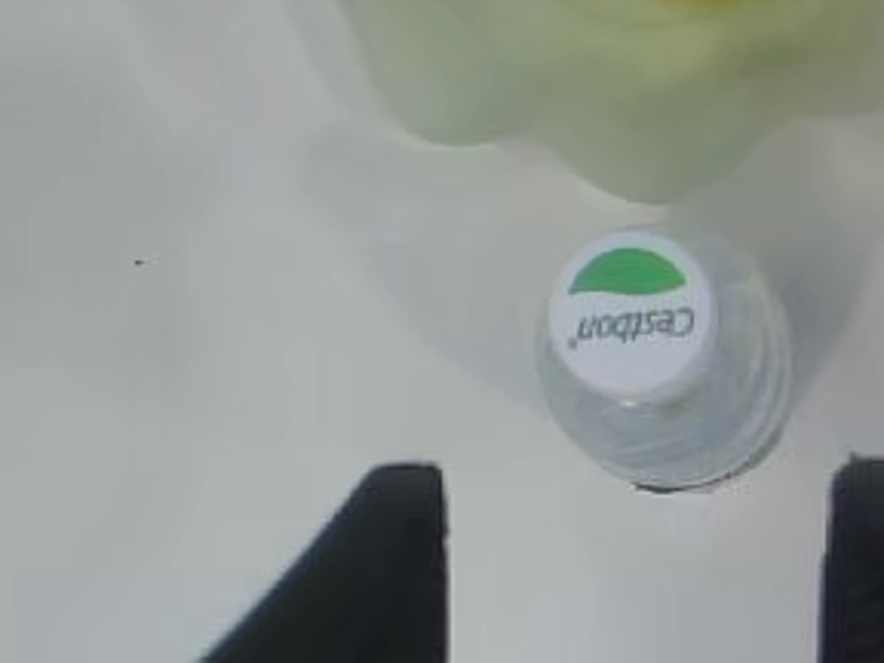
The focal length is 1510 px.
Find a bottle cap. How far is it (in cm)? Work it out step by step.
Location: (633, 314)
Edge pixels: (632, 231), (632, 400)
Apparent size = 400 - 231 = 169 px
True size ~ 3.1 cm
Distance = focal length * true size / apparent size = 1510 * 3.1 / 169 = 27.7 cm
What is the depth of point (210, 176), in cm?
48.3
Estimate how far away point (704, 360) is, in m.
0.276
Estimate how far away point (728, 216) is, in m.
0.461
